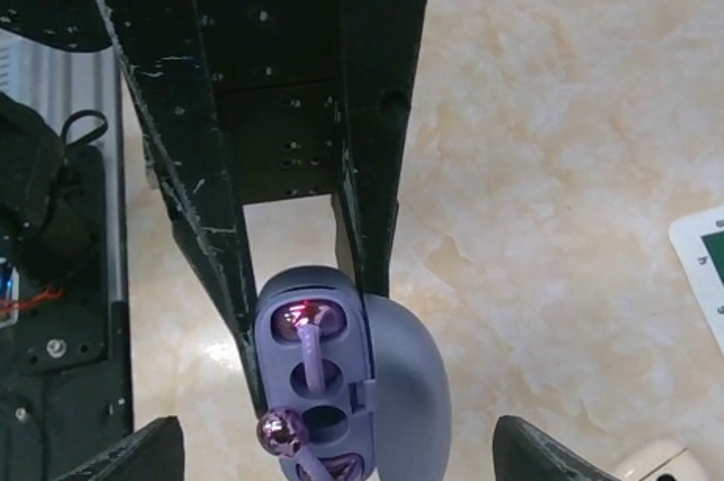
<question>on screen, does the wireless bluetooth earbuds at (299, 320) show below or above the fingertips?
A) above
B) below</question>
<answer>A</answer>
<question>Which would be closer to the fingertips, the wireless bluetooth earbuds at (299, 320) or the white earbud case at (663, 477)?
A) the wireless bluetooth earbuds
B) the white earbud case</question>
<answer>A</answer>
